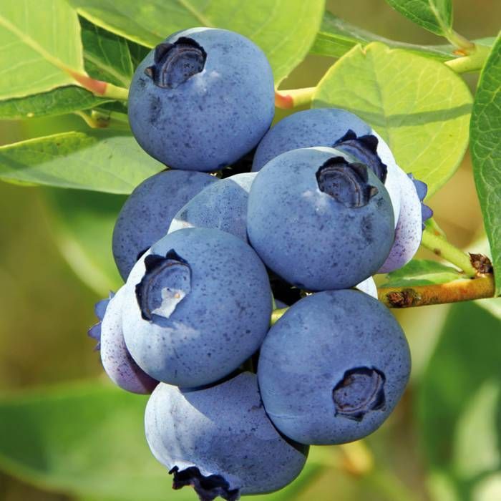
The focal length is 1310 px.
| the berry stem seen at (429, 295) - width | 2mm |
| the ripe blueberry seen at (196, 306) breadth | 15mm |
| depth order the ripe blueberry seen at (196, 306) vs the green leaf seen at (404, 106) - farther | the green leaf |
